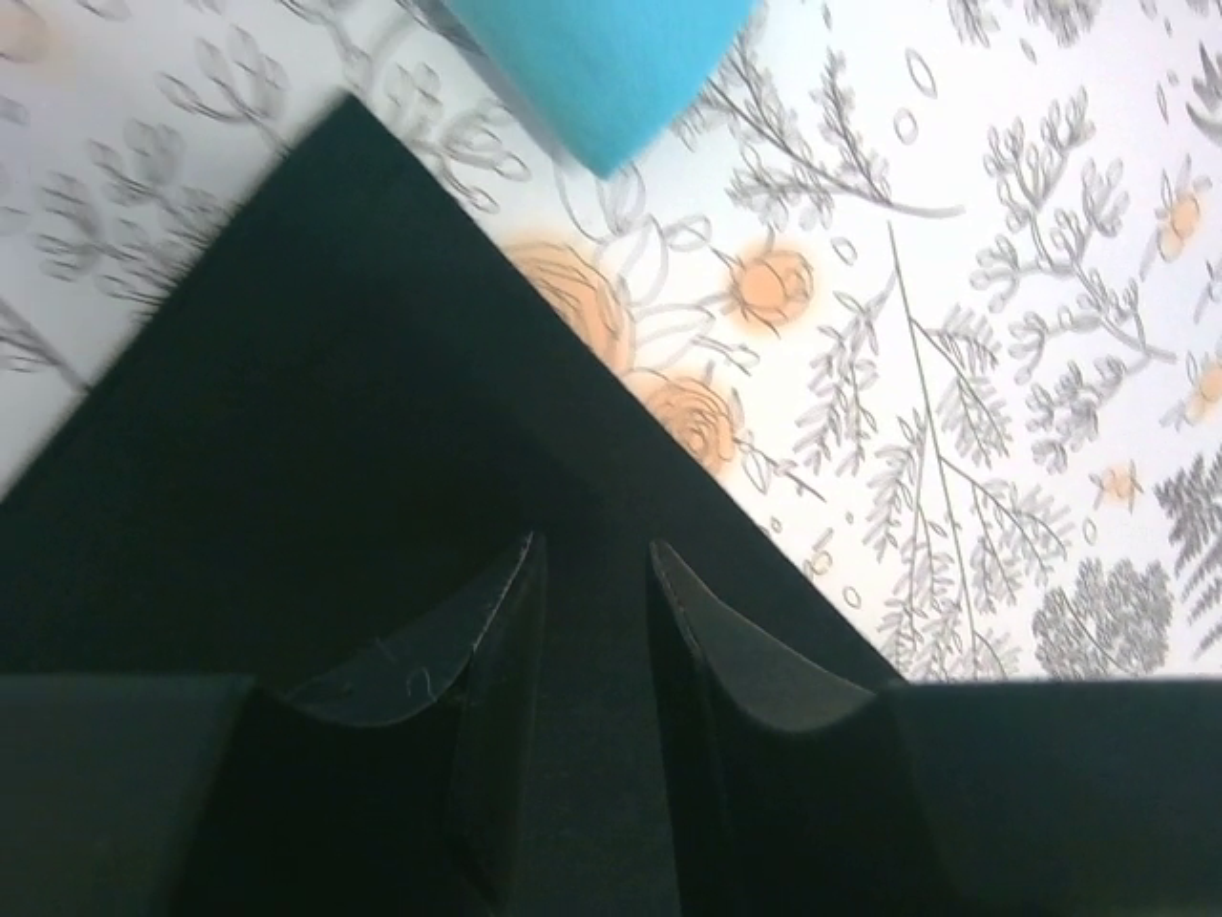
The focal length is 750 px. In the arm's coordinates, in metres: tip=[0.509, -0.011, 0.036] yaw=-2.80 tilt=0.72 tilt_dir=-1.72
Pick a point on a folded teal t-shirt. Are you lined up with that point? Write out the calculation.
Folded teal t-shirt: pixel (602, 58)
Going straight down, the gripper lands at: (561, 530)
Error right in the image ≈ -0.002 m
Error up in the image ≈ 0.087 m
Image right, in the arm's axes = (cos(yaw), sin(yaw)) = (cos(-2.80), sin(-2.80)) = (-0.942, -0.335)
Image up, in the arm's axes = (-sin(yaw), cos(yaw)) = (0.335, -0.942)
Move = error right * image right + error up * image up = -0.002 * (-0.942, -0.335) + 0.087 * (0.335, -0.942) = (0.031, -0.081) m
New position = tip + move = (0.509, -0.011) + (0.031, -0.081) = (0.540, -0.092) m
Distance to move = sqrt(0.031^2 + (-0.081)^2) = 0.087 m
Lined up (within 0.02 m)? 0.087 >= 0.02, so no
